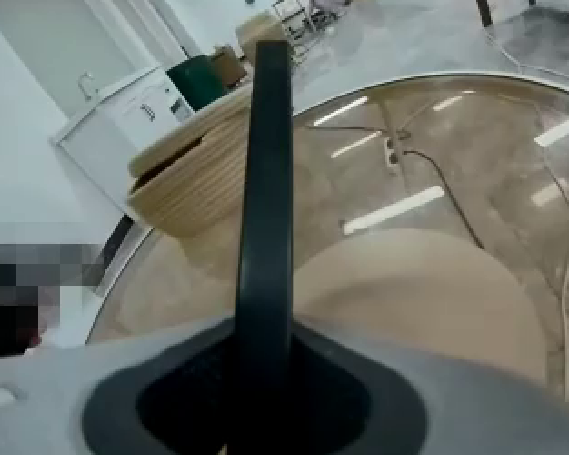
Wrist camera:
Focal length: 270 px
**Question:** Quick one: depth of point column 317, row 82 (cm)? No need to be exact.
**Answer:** 186

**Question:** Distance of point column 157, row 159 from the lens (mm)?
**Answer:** 281

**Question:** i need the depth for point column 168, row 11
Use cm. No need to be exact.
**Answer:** 336

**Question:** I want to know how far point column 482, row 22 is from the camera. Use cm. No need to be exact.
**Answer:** 116

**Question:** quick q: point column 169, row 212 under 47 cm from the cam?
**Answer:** yes

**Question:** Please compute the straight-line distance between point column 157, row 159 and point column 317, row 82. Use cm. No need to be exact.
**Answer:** 190

